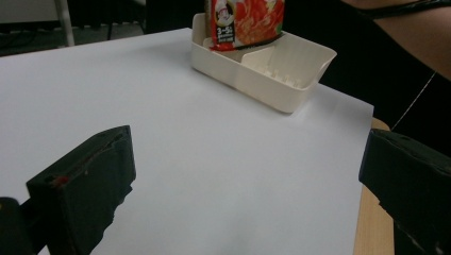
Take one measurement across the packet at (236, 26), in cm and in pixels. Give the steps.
True span ≈ 13.5 cm
Edges: (207, 26), (281, 26)
Span in the image = 281 - 207 = 74 px
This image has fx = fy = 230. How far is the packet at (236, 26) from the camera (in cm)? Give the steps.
Distance = focal length × true span / span in the image = 230 × 13.5 / 74 = 42.0 cm
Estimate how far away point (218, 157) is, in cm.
26.5
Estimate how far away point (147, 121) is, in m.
0.287
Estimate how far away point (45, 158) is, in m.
0.213
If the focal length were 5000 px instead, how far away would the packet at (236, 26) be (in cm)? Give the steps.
Distance = focal length × true span / span in the image = 5000 × 13.5 / 74 = 912.2 cm
